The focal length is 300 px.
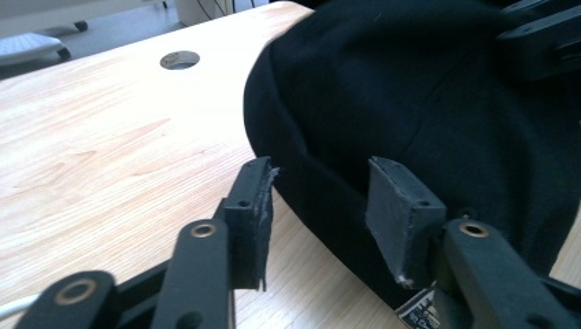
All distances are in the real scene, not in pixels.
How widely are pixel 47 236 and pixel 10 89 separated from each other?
0.228 meters

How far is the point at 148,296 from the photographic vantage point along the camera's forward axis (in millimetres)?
64

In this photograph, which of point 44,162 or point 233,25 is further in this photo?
point 233,25

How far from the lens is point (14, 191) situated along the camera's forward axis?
23.1cm

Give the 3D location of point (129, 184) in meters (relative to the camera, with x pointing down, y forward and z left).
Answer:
(0.016, 0.237, 0.129)

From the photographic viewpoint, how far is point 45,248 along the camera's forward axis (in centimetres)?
19.8

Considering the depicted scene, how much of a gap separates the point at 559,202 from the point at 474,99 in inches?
2.17

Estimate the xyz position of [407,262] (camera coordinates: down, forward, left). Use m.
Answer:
(0.025, 0.076, -0.030)

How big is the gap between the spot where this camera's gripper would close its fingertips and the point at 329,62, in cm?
5.4

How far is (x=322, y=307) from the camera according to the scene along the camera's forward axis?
174 mm

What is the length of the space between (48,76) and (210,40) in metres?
0.197

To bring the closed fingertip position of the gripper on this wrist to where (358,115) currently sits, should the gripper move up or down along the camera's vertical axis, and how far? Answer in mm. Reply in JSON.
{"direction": "up", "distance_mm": 28}

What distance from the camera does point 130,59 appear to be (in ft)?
1.230

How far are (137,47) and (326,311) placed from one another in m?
0.403

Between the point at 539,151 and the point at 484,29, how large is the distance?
57mm

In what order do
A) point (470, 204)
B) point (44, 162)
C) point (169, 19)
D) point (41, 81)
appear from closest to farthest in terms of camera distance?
point (470, 204) → point (44, 162) → point (41, 81) → point (169, 19)

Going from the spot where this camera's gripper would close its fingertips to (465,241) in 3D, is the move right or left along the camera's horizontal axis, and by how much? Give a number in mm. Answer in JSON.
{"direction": "right", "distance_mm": 27}

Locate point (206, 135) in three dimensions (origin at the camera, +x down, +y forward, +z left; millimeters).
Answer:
(-28, 279, 79)

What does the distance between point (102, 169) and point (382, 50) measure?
23.7 centimetres

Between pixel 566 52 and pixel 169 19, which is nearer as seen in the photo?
pixel 566 52

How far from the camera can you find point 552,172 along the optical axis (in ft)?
0.408

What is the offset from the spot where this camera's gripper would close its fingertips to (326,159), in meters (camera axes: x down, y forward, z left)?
(-0.010, 0.022, -0.007)

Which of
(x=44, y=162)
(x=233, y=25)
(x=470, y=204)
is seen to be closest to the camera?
(x=470, y=204)

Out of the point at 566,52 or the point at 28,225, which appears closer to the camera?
the point at 566,52

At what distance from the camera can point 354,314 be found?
0.568ft

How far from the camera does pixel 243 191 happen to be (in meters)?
0.082

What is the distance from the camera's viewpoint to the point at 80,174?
0.243 metres
